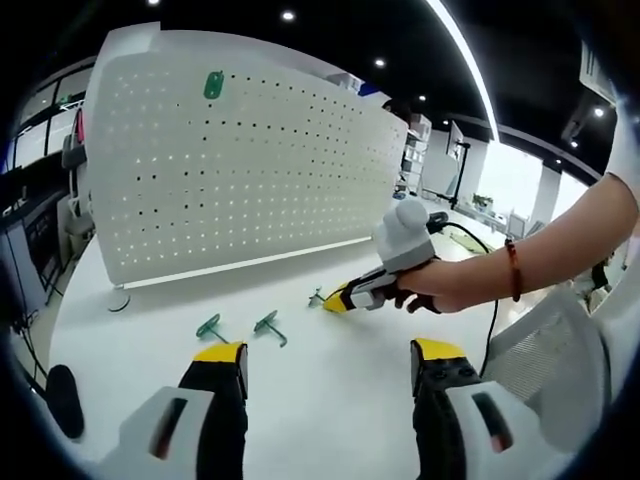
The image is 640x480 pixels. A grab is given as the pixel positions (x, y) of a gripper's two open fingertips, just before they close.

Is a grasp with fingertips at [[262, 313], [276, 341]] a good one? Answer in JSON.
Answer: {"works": true}

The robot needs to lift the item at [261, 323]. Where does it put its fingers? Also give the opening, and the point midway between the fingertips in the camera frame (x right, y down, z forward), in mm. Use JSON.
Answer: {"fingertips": [[262, 313], [274, 340]], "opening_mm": 52, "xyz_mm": [-76, 108, 260]}

